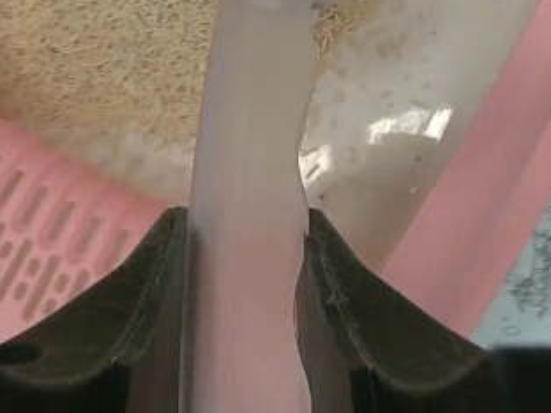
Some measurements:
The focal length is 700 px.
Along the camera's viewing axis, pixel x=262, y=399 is 120 mm out.
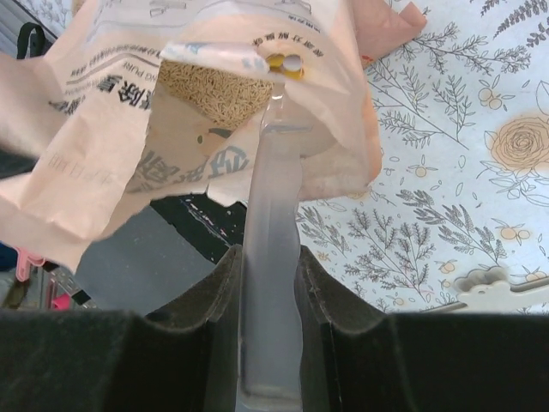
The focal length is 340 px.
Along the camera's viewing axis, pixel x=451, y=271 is 324 mm out.
